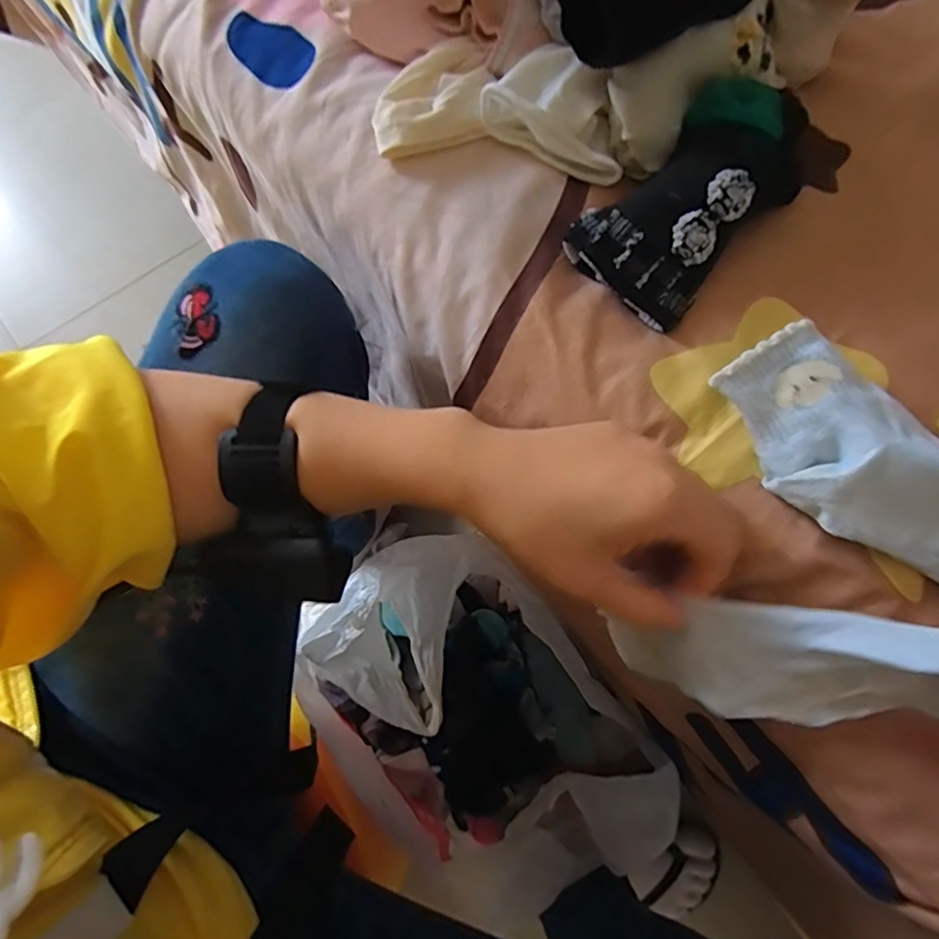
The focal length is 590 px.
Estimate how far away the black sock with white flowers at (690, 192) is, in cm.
30.5
